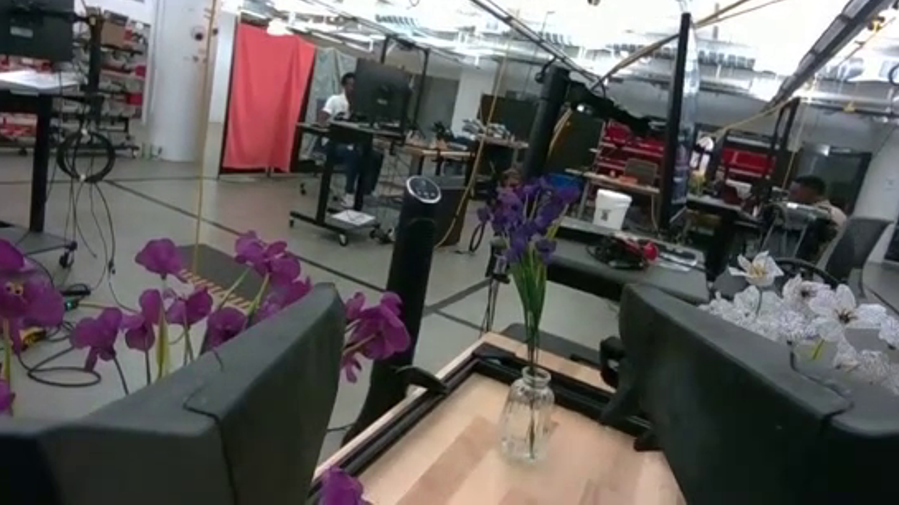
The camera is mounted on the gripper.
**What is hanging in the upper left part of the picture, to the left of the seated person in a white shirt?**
A red curtain

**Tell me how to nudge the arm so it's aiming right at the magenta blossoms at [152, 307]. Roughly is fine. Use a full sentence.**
The horizontal and vertical correction to target the magenta blossoms at [152, 307] is 18 centimetres to the left and 10 centimetres down.

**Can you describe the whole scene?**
Two dark gripper fingers frame a light wooden tabletop, where purple flowers stand in a clear glass vase. Magenta flowers are on the left and white ones on the right. Behind them is a large, bright room with desks, monitors, cables, shelves and a couple of people seated at workstations.

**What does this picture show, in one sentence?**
A camera view between two dark gripper fingers shows flowers around a wooden tabletop in a busy workshop-like room.

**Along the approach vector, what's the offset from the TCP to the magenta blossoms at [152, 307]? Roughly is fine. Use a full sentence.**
The forward distance from the fingertips along the gripper's pointing direction to the magenta blossoms at [152, 307] is 18 centimetres.

